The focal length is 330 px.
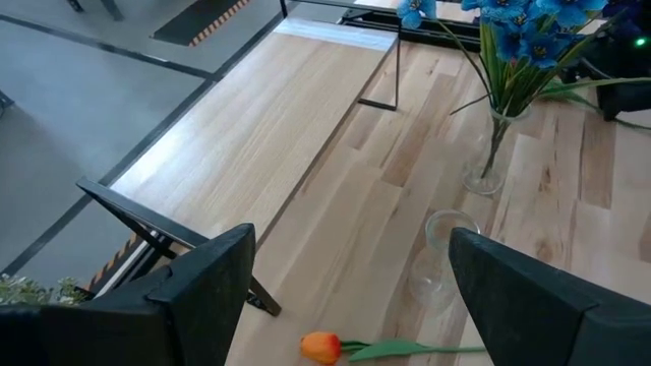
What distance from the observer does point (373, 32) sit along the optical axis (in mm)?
487

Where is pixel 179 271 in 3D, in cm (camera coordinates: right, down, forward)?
(-3.2, 1.9, 7.1)

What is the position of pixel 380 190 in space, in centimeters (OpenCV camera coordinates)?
(8.1, 0.7, 50.0)

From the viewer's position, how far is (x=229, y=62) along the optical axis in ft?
7.507

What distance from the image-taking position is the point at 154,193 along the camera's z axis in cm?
35.1

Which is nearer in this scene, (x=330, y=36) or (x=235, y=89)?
(x=235, y=89)

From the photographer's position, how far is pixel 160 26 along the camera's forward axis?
2705 millimetres

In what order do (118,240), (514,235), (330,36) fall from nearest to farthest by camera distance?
(514,235) < (330,36) < (118,240)

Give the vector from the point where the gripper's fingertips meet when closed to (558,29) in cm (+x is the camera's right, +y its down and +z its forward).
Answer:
(17.0, -14.0, 14.4)

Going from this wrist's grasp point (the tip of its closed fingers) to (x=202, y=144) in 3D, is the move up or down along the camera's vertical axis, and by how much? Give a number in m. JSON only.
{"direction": "up", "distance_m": 0.067}

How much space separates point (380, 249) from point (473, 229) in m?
0.164

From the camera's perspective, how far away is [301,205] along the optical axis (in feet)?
1.644

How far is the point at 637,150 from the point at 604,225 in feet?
0.515

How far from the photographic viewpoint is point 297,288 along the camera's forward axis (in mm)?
426

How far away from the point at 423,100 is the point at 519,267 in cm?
57.4

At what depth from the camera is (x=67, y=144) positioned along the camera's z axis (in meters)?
1.973

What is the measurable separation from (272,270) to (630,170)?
1.741ft

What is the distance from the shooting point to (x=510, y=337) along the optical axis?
3.08 inches

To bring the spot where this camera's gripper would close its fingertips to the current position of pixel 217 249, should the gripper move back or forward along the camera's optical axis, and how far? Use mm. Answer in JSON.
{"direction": "back", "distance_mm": 26}

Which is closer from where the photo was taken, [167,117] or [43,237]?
[43,237]

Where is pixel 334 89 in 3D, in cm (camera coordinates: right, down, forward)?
(0.9, -12.2, 42.0)

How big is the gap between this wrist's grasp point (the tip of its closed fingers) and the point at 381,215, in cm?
37.3

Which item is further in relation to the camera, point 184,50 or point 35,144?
point 184,50

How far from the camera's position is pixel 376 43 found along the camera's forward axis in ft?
1.545

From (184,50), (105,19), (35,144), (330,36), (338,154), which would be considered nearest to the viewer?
(330,36)

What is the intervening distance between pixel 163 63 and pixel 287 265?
2.450m

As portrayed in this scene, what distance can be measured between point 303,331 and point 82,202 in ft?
5.908
